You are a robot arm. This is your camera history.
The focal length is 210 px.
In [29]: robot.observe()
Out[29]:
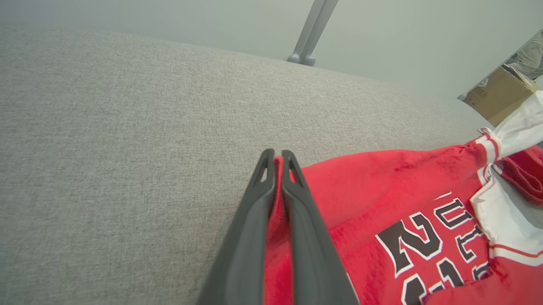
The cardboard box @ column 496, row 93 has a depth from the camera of 0.86 m.
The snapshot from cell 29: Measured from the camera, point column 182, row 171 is 0.16 m away.
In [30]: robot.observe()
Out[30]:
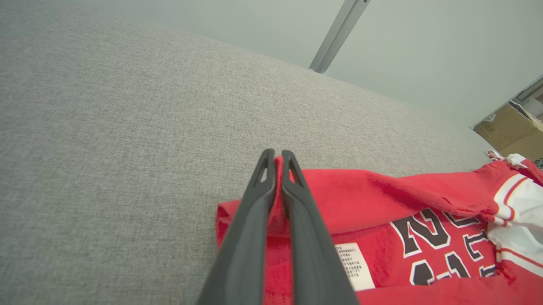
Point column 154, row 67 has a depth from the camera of 0.20 m.
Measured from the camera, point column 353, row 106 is 0.30 m away.
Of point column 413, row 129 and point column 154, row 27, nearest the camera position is point column 154, row 27.
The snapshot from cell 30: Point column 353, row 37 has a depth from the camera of 0.60 m.
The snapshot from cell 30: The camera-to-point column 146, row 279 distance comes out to 0.10 m.
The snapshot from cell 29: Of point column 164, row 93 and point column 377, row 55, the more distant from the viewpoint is point column 377, row 55.
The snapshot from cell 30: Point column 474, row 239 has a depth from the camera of 0.20 m.
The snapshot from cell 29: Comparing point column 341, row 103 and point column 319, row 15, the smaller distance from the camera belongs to point column 341, row 103.
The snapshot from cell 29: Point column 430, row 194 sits 0.21 m from the camera.
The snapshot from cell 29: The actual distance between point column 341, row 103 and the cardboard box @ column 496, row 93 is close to 1.08 m.
